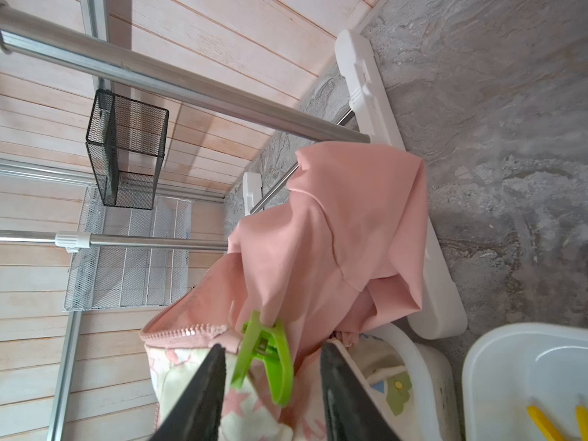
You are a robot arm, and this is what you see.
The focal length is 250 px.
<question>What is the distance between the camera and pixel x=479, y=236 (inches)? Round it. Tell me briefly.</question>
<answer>10 inches, roughly.</answer>
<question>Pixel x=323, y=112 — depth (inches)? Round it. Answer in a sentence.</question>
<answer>It's roughly 18 inches from the lens.</answer>
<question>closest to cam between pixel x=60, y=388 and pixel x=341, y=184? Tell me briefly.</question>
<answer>Closer: pixel x=341, y=184</answer>
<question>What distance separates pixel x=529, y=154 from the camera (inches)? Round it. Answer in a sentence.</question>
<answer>The camera is 9 inches from pixel x=529, y=154.</answer>
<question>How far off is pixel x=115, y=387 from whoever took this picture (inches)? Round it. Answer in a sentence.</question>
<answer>It's 27 inches away.</answer>
